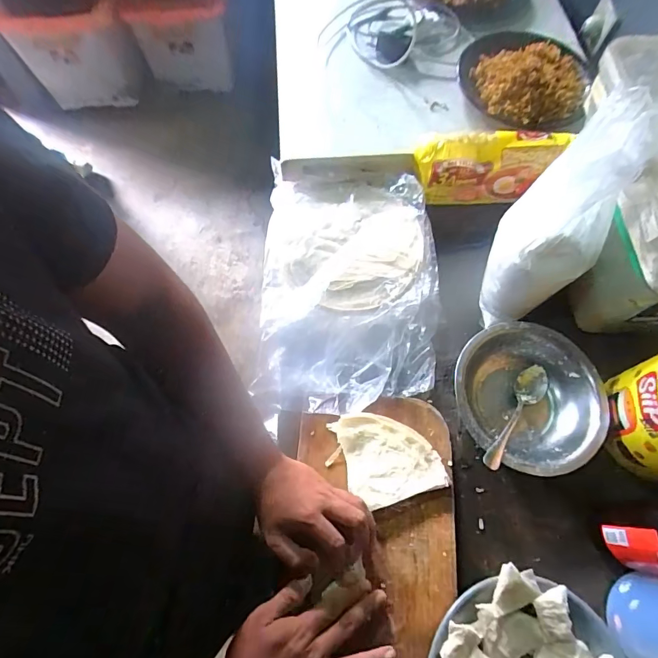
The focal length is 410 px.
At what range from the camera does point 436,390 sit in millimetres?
563

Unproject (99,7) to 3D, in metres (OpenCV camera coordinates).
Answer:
(-0.847, -1.186, 1.511)

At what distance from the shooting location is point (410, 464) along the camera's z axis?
49.5 cm

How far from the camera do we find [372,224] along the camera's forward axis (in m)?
0.616

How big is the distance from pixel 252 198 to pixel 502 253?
1.400m

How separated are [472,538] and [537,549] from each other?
76 mm

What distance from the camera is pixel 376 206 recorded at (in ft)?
2.077

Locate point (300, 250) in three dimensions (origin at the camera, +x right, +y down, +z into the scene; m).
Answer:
(-0.042, -0.114, 0.597)

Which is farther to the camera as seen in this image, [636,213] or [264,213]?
[264,213]

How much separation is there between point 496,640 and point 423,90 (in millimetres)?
783

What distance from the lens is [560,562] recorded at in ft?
1.604

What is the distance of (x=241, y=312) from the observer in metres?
1.522

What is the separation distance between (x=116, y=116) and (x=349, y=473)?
6.927 feet

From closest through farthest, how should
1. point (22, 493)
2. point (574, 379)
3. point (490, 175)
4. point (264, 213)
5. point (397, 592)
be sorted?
point (22, 493)
point (397, 592)
point (574, 379)
point (490, 175)
point (264, 213)

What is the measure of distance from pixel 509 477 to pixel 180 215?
1662 millimetres

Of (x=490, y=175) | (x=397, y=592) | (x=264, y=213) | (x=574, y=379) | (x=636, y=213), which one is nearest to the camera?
(x=636, y=213)

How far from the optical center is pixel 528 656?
0.435 meters

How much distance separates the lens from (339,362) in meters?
0.567

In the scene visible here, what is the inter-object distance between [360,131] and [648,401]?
0.846 m

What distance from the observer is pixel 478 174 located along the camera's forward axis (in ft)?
2.015

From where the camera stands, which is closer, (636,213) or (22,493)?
(22,493)

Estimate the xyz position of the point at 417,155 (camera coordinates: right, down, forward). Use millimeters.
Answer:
(132, -260, 614)
